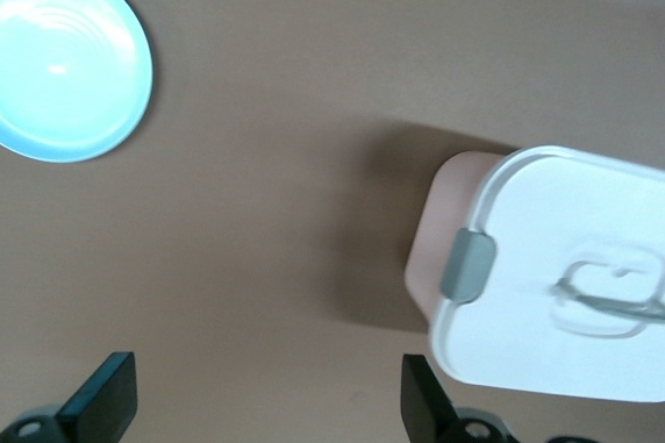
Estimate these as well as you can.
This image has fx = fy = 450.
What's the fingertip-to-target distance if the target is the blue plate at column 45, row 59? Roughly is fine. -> 41 cm
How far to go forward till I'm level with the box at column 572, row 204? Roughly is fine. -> 24 cm
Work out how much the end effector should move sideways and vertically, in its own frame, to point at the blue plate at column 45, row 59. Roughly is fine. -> Left 23 cm, up 18 cm
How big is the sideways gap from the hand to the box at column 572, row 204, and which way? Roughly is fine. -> Right 25 cm
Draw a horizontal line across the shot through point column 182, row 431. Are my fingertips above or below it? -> Above
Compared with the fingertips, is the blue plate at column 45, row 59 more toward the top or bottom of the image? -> Top
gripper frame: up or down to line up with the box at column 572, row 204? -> Up
